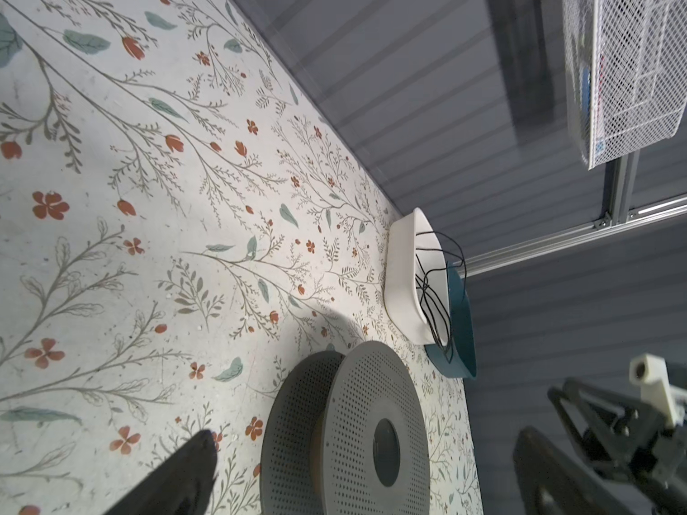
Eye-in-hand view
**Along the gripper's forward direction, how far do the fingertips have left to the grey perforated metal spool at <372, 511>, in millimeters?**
~80 millimeters.

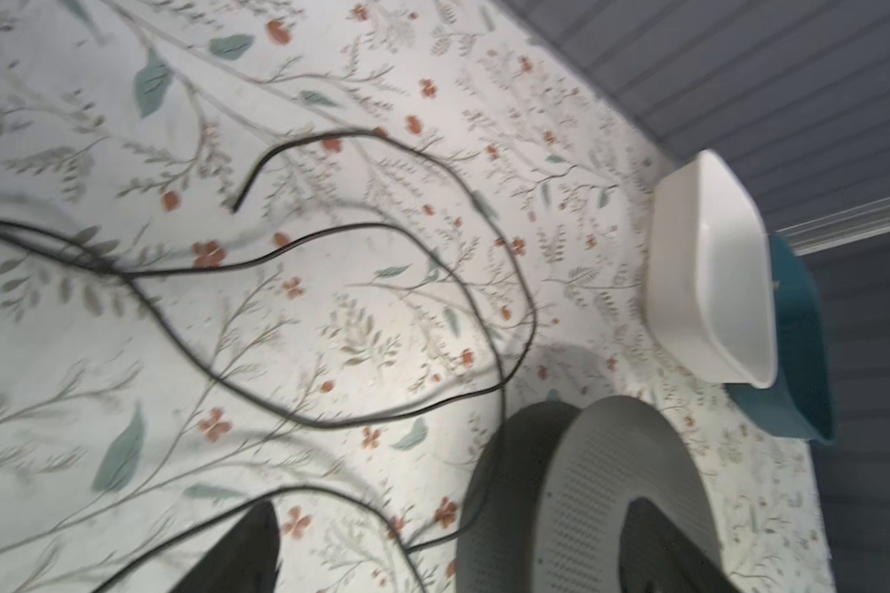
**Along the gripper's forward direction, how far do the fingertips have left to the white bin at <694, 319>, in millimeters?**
~288 millimeters.

